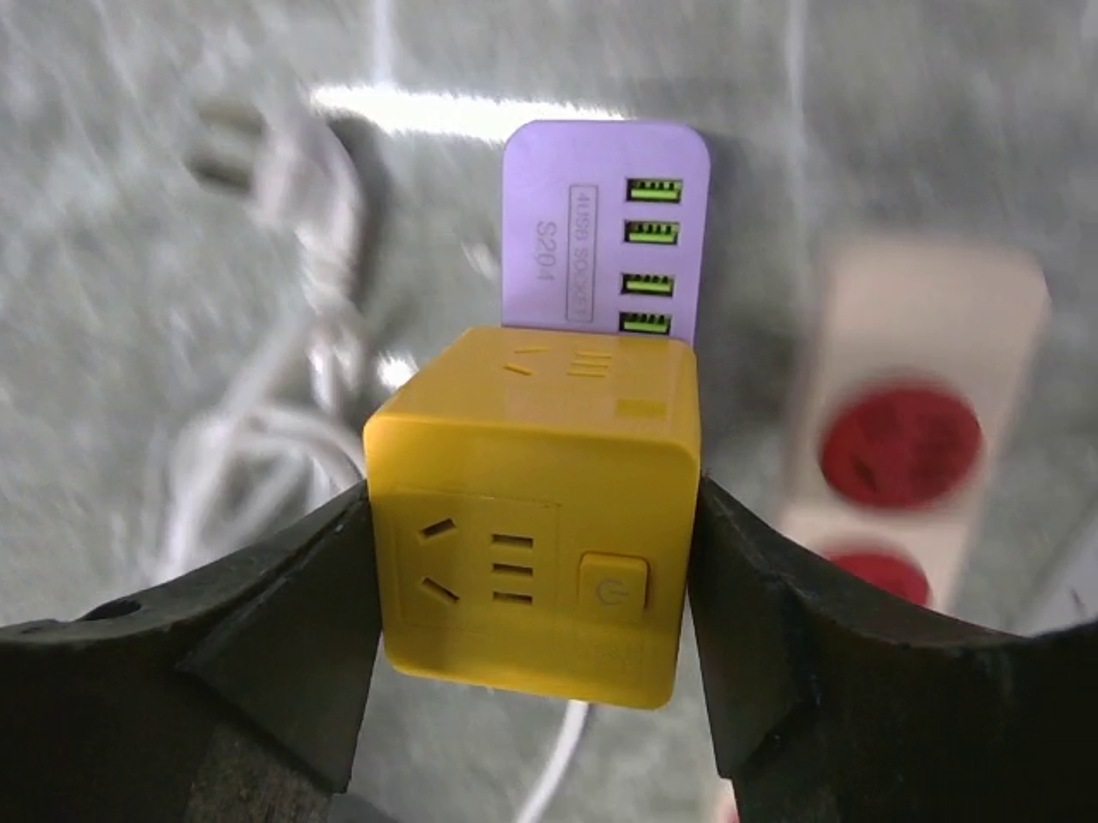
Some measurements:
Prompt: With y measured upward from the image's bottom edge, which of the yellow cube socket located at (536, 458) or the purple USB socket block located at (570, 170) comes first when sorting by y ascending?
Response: The yellow cube socket

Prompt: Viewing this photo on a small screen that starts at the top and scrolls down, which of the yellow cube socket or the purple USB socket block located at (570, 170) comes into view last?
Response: The yellow cube socket

